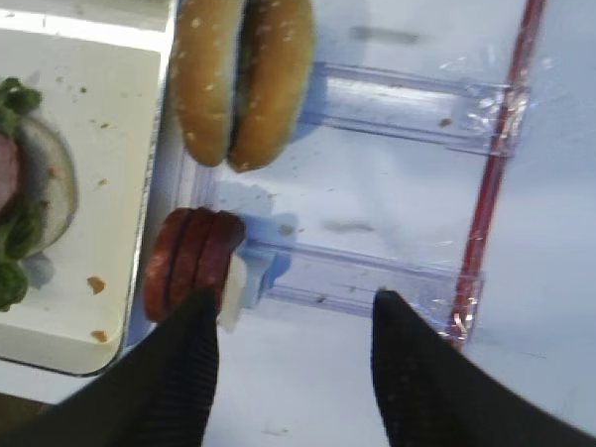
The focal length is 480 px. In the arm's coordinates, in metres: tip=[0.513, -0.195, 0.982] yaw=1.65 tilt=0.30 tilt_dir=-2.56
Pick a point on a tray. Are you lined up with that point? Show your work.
Tray: at (72, 41)
Going straight down, the gripper lands at: (334, 204)
Offset right in the picture ≈ -0.159 m
Offset up in the picture ≈ 0.096 m
Picture right, in the arm's axes = (cos(yaw), sin(yaw)) = (cos(1.65), sin(1.65)) = (-0.079, 0.997)
Picture up, in the arm's axes = (-sin(yaw), cos(yaw)) = (-0.997, -0.079)
Move = offset right × picture right + offset up × picture up = -0.159 × (-0.079, 0.997) + 0.096 × (-0.997, -0.079) = (-0.083, -0.166) m
New position = tip + move = (0.513, -0.195) + (-0.083, -0.166) = (0.430, -0.361) m
Length of the move = √((-0.083)² + (-0.166)²) = 0.186 m
Lined up (within 0.02 m)? 0.186 ≥ 0.02, so no
